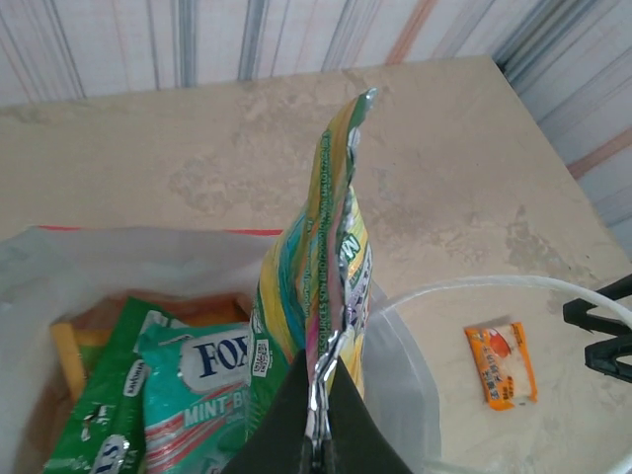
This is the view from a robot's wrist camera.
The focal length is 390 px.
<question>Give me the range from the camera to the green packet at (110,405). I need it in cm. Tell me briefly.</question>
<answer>Somewhere near 22.5 cm.</answer>
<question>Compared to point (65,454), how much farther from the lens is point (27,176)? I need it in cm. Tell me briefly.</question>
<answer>About 20.6 cm.</answer>
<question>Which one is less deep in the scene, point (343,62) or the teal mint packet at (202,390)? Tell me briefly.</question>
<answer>Looks like the teal mint packet at (202,390).</answer>
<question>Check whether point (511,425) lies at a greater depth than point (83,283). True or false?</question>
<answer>True</answer>
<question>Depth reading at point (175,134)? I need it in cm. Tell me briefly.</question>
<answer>Depth: 48.6 cm.</answer>
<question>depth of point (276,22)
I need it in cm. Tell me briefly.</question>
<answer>Its depth is about 48.7 cm.</answer>
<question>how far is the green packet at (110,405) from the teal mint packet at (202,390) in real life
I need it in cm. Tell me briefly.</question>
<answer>Roughly 5.5 cm in a straight line.</answer>
